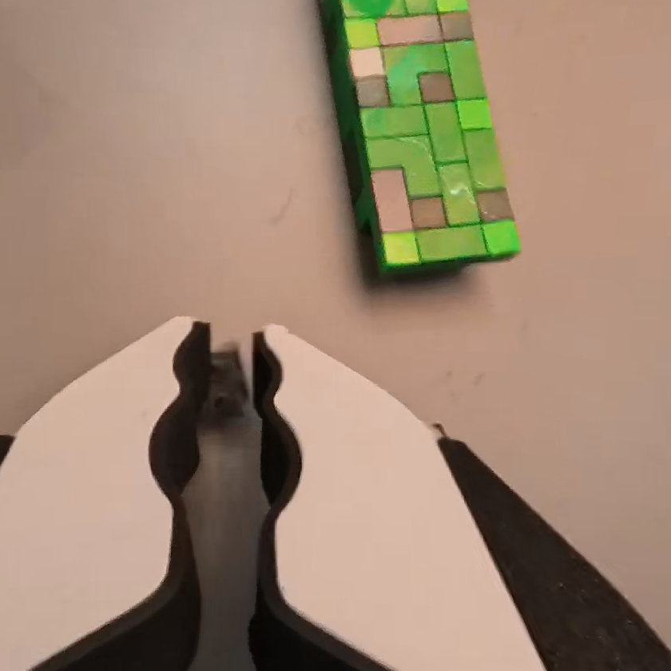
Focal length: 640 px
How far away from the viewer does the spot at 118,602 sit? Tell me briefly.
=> Around 65 mm.
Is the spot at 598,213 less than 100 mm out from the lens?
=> no
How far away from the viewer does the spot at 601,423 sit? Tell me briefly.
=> About 175 mm.
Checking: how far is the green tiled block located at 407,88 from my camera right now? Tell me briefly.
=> That's 167 mm.
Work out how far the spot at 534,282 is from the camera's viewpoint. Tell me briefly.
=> Maybe 180 mm.
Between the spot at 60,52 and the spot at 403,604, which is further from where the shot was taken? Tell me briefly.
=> Looks like the spot at 60,52.
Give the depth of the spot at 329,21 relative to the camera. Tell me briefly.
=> Depth: 179 mm.
